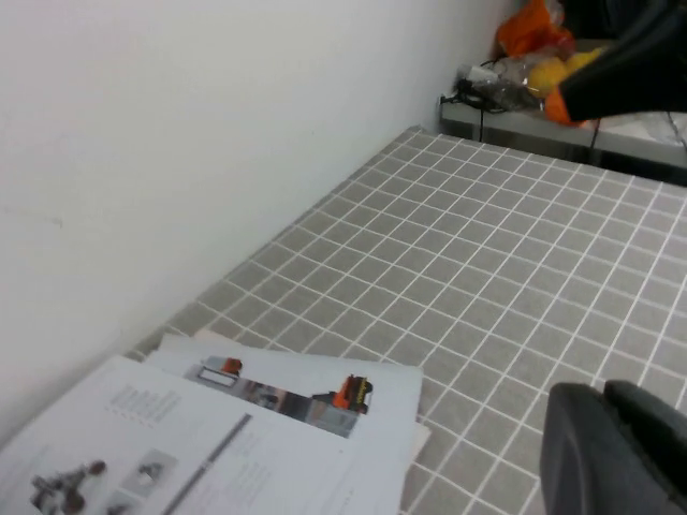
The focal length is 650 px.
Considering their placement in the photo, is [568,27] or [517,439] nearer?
[517,439]

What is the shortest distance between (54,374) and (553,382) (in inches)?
20.08

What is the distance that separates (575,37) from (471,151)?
1.827ft

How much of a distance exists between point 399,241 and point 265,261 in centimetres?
18.5

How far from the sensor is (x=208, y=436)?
24.10 inches

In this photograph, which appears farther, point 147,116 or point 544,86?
point 544,86

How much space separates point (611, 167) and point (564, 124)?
0.12 metres

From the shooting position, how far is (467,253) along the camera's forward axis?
0.86 meters

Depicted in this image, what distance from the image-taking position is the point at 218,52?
0.69 meters

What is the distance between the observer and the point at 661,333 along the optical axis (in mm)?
733

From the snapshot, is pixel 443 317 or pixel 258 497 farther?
pixel 443 317

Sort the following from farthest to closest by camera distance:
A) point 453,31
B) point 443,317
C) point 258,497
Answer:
1. point 453,31
2. point 443,317
3. point 258,497

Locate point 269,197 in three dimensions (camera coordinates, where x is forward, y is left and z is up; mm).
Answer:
(861, 93, 90)

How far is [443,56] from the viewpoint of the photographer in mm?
1167

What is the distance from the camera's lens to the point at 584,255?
0.85 metres

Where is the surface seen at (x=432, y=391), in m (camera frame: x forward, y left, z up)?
(0.669, -0.095, -0.130)

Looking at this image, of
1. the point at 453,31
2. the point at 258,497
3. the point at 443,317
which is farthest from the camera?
the point at 453,31

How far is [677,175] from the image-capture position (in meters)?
1.11

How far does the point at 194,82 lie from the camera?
672 millimetres

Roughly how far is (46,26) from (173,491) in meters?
0.40

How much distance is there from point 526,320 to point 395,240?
217mm

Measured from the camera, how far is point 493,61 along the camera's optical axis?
133.2cm

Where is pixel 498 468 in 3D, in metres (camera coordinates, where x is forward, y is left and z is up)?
(0.595, -0.145, -0.185)
